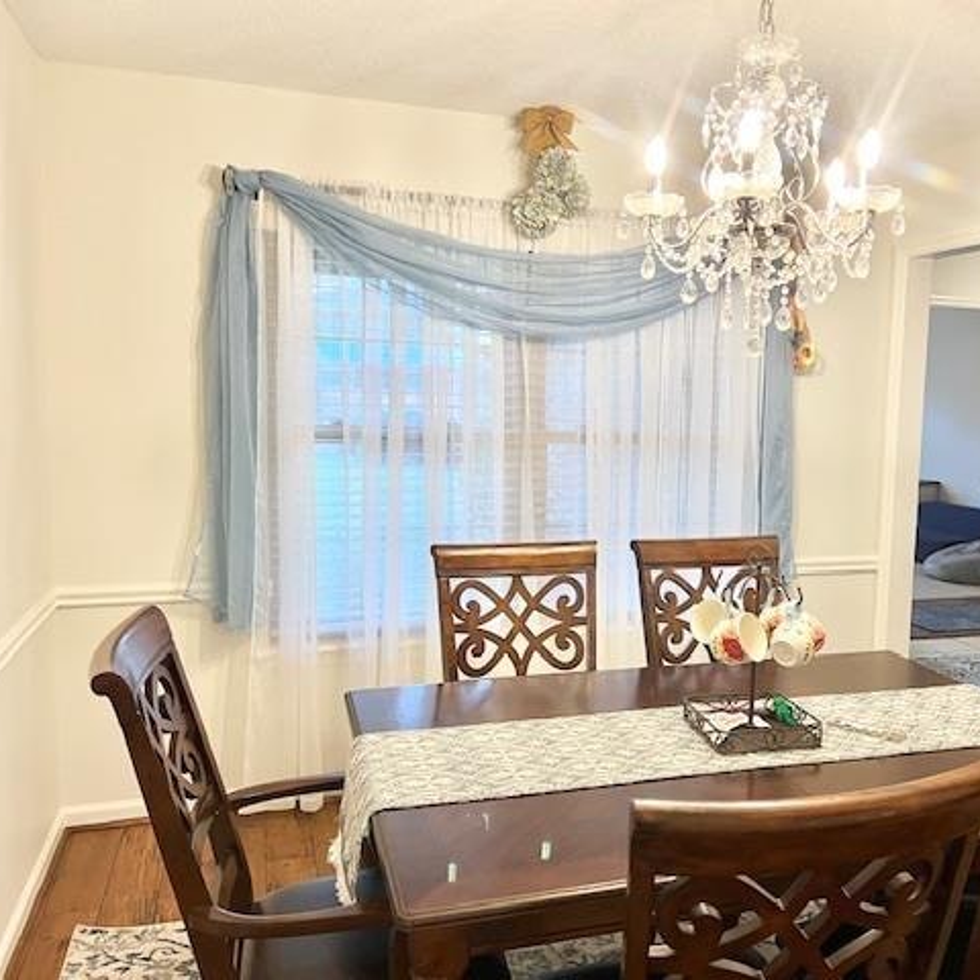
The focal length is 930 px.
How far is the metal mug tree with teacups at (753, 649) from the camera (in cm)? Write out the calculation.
Opposite edges: (776, 582), (776, 751)
True size: about 33.3 cm
Size in pixels = 751 - 582 = 169 px
Distance from the camera = focal length * true size / size in pixels = 930 * 33.3 / 169 = 183.2 cm
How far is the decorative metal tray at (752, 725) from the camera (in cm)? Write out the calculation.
Opposite edges: (690, 728), (819, 721)
True size: about 25.7 cm
Size in pixels = sqrt((819 - 690)^2 + (728 - 721)^2) = 129 px
Distance from the camera = focal length * true size / size in pixels = 930 * 25.7 / 129 = 185.3 cm
